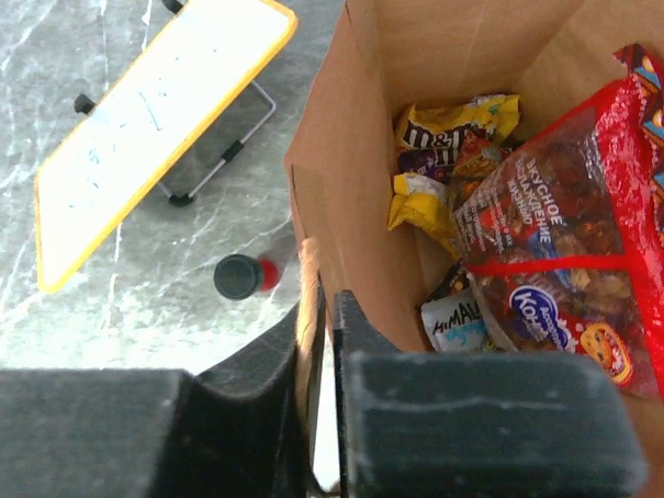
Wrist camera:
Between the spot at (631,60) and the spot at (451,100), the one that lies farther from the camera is the spot at (451,100).
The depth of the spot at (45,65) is 51cm.
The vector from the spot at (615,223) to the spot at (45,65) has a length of 60cm.
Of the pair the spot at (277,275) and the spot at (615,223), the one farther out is the spot at (277,275).
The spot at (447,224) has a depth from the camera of 37cm.
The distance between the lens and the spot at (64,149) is 47cm.
